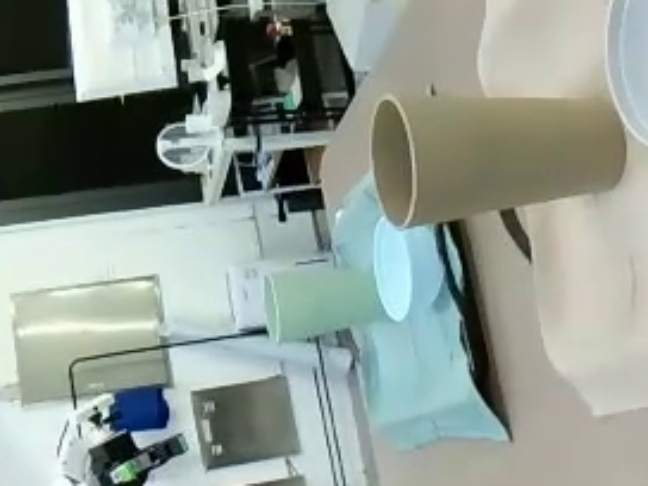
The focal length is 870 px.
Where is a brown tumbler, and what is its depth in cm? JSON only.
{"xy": [451, 160], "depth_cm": 52.0}
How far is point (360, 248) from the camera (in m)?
1.17
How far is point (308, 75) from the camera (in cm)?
351.0
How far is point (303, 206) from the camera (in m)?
4.75
